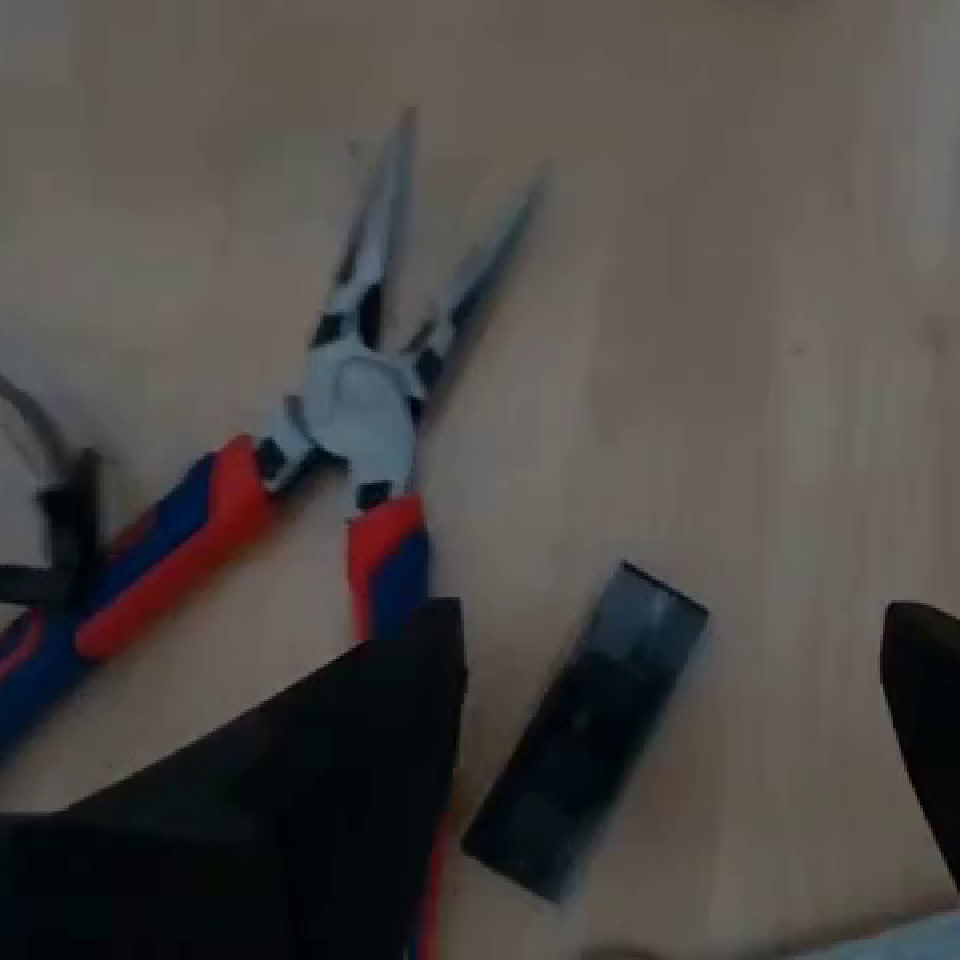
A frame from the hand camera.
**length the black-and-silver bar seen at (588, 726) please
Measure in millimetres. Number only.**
65

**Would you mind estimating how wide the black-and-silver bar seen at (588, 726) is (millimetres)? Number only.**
22

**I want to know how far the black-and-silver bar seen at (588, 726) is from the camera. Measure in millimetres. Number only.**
172

